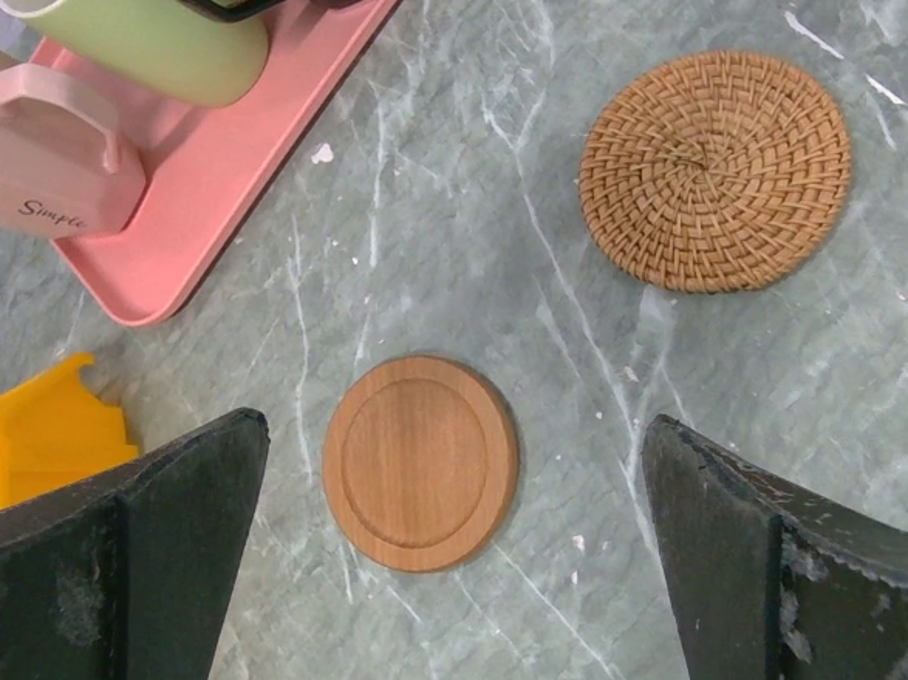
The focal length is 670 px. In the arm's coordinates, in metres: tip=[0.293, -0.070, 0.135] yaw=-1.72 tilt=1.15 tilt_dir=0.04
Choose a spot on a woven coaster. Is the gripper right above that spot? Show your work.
Woven coaster: at (713, 166)
Going straight down, the gripper lands at: (586, 453)
Offset right in the picture ≈ 0.054 m
Offset up in the picture ≈ 0.106 m
Picture right, in the arm's axes = (cos(yaw), sin(yaw)) = (cos(-1.72), sin(-1.72)) = (-0.149, -0.989)
Picture up, in the arm's axes = (-sin(yaw), cos(yaw)) = (0.989, -0.149)
Move = offset right × picture right + offset up × picture up = 0.054 × (-0.149, -0.989) + 0.106 × (0.989, -0.149) = (0.097, -0.069) m
Target = tip + move = (0.293, -0.070) + (0.097, -0.069) = (0.390, -0.139) m
Distance to move = √(0.097² + (-0.069)²) = 0.119 m
Lined up (within 0.02 m)? 0.119 ≥ 0.02, so no
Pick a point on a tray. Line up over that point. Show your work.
Tray: at (217, 150)
Going straight down, the gripper lands at: (586, 453)
Offset right in the picture ≈ -0.198 m
Offset up in the picture ≈ 0.164 m
Picture right, in the arm's axes = (cos(yaw), sin(yaw)) = (cos(-1.72), sin(-1.72)) = (-0.149, -0.989)
Picture up, in the arm's axes = (-sin(yaw), cos(yaw)) = (0.989, -0.149)
Move = offset right × picture right + offset up × picture up = -0.198 × (-0.149, -0.989) + 0.164 × (0.989, -0.149) = (0.192, 0.171) m
Target = tip + move = (0.293, -0.070) + (0.192, 0.171) = (0.485, 0.101) m
Distance to move = √(0.192² + 0.171²) = 0.257 m
Lined up before moving (within 0.02 m)? 0.257 ≥ 0.02, so no
